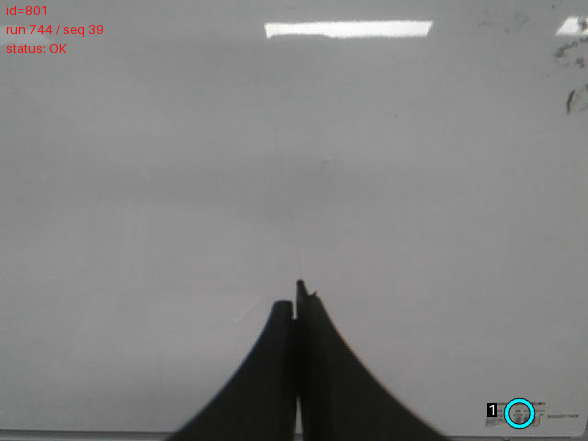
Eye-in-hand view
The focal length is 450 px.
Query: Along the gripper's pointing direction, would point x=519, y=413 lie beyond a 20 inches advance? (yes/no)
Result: no
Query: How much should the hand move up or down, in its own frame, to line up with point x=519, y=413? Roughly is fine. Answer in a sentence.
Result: According to the wrist camera, point x=519, y=413 sits relative to the claw's center line at 9 inches down.
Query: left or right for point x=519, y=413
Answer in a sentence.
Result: To reach point x=519, y=413, the hand has to go right.
